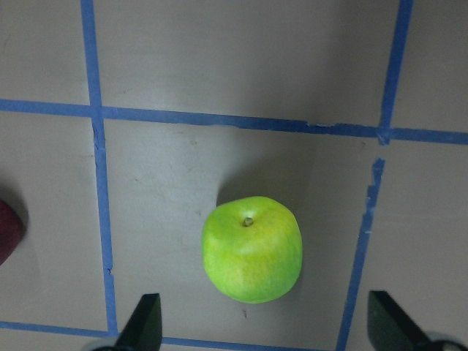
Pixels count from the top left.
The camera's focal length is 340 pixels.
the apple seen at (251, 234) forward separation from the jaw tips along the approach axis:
82 mm
